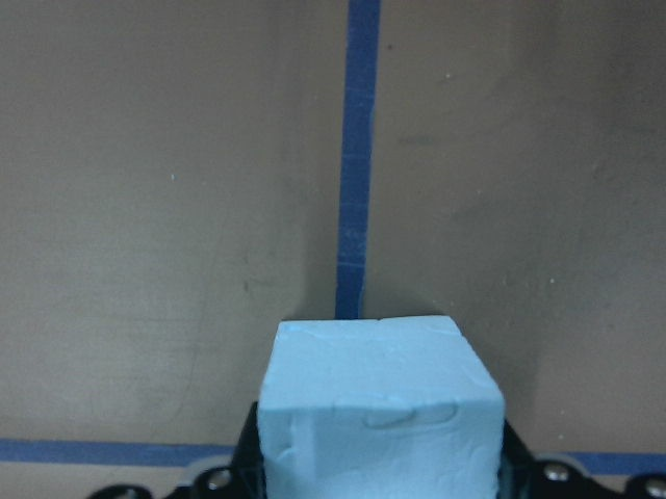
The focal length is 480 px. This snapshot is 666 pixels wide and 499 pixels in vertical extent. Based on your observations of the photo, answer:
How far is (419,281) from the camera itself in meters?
0.167

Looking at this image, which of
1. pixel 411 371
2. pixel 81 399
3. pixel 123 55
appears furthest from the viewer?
pixel 81 399

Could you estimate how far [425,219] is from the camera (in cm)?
16.2

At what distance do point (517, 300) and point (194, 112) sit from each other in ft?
0.412

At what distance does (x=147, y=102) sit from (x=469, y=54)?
0.102 meters

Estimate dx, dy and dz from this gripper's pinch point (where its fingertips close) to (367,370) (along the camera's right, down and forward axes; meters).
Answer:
(-0.003, -0.026, -0.032)

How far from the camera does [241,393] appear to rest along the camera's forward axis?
0.175 m

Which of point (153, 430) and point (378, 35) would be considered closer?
point (378, 35)

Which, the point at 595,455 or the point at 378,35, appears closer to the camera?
the point at 378,35

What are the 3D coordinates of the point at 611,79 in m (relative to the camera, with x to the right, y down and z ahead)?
(0.088, -0.055, 0.153)

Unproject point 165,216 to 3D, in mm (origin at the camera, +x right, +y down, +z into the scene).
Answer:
(-56, -11, 160)

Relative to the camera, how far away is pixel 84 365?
171 millimetres

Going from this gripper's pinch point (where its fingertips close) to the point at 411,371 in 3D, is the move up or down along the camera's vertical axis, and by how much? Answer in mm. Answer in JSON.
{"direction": "up", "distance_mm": 26}

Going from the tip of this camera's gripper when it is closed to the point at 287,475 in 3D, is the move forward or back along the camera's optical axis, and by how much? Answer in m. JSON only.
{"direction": "back", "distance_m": 0.044}

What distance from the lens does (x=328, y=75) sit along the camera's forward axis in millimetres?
151

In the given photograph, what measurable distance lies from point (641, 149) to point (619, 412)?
96 mm

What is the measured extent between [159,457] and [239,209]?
0.326 feet

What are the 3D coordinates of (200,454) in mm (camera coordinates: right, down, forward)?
(-50, 76, 180)

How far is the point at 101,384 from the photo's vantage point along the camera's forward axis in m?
0.173

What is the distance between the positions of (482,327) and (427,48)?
9.6 centimetres

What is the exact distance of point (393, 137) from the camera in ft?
0.511

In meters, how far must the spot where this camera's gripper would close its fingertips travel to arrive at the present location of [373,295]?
0.043

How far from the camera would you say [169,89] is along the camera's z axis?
151mm

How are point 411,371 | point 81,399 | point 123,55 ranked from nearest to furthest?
point 411,371
point 123,55
point 81,399

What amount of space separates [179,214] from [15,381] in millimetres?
87

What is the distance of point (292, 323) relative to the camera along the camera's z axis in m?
0.164
